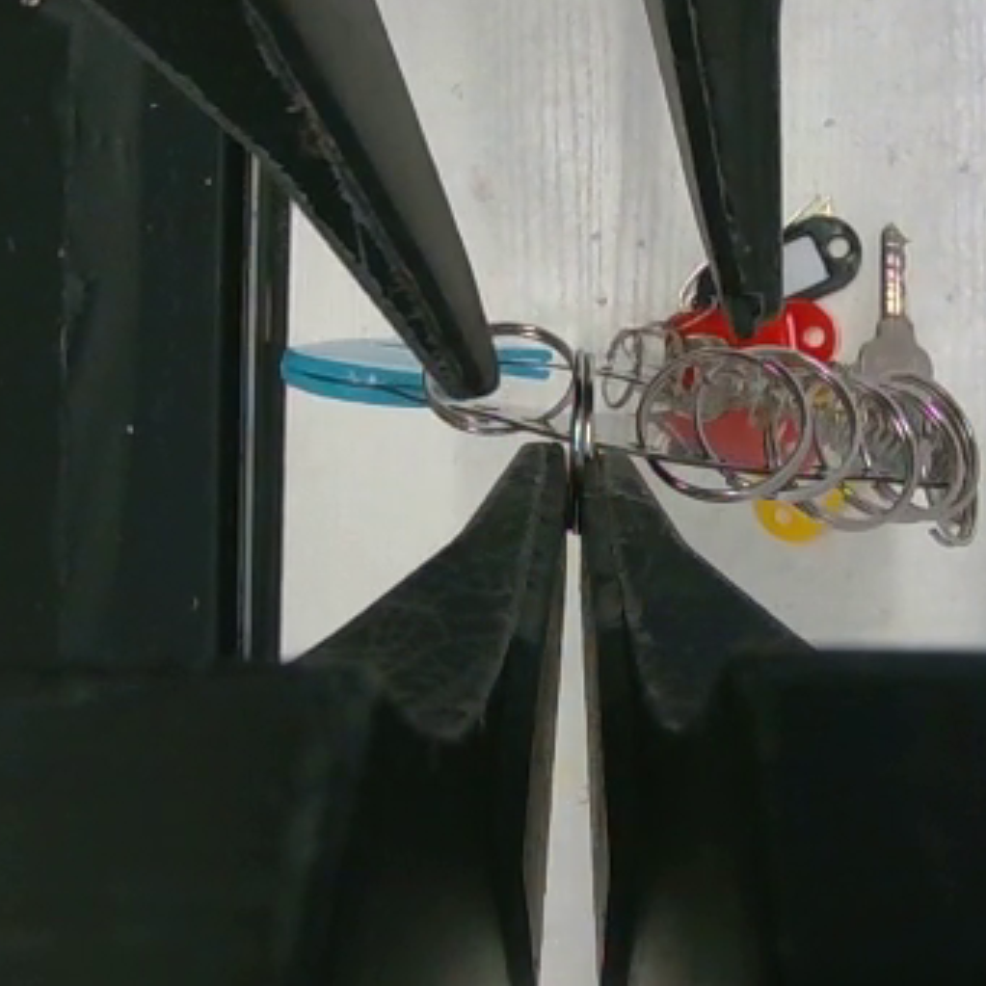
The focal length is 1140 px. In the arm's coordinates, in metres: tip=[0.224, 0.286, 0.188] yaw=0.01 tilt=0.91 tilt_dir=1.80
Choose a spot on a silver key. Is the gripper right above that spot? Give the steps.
Silver key: pixel (894, 354)
Going straight down, the gripper lands at: (758, 410)
Offset right in the picture ≈ 0.038 m
Offset up in the picture ≈ 0.017 m
Picture right, in the arm's axes = (cos(yaw), sin(yaw)) = (cos(0.01), sin(0.01)) = (1.000, 0.010)
Picture up, in the arm's axes = (-sin(yaw), cos(yaw)) = (-0.010, 1.000)
Move = offset right * picture right + offset up * picture up = 0.038 * (1.000, 0.010) + 0.017 * (-0.010, 1.000) = (0.038, 0.017) m
Goal = tip + move = (0.224, 0.286) + (0.038, 0.017) = (0.262, 0.303) m
Distance to move = sqrt(0.038^2 + 0.017^2) = 0.042 m
Lined up (within 0.02 m)? 0.042 >= 0.02, so no
